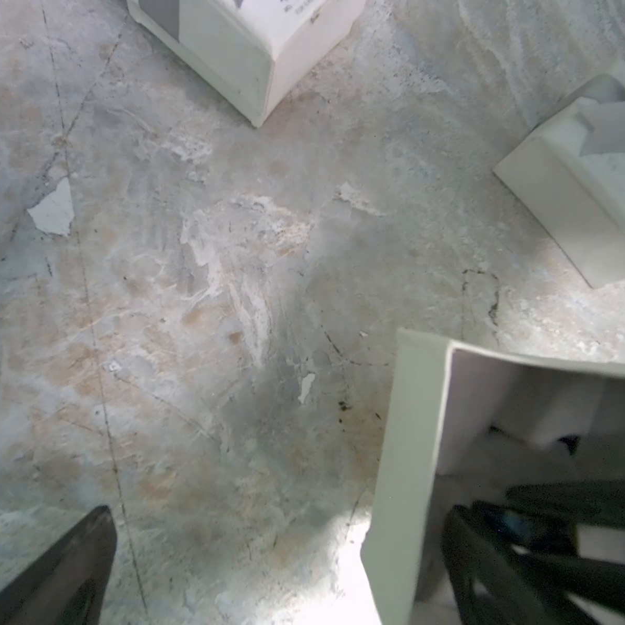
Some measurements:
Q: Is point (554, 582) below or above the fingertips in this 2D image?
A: below
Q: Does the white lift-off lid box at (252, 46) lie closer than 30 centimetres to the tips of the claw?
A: yes
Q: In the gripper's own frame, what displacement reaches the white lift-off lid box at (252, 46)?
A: 0.9 centimetres left, then 11.2 centimetres up, then 8.6 centimetres forward
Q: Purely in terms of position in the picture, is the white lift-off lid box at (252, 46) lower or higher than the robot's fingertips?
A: higher
